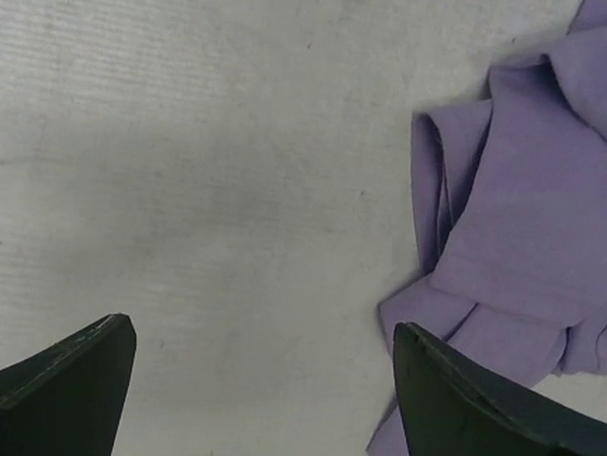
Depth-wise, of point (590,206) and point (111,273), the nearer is point (111,273).
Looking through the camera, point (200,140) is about 237 mm away.
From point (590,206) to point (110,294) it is 233 mm.
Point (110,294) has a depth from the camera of 237 mm.
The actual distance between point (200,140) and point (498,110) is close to 141 mm.
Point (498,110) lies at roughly 270 mm from the camera.
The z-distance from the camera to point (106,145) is 224 mm.
